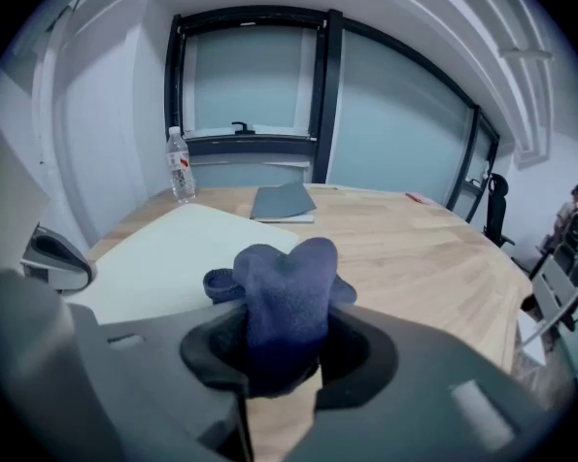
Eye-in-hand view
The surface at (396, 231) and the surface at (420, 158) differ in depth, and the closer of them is the surface at (396, 231).
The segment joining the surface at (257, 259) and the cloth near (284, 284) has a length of 30 mm.
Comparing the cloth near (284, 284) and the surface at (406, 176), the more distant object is the surface at (406, 176).
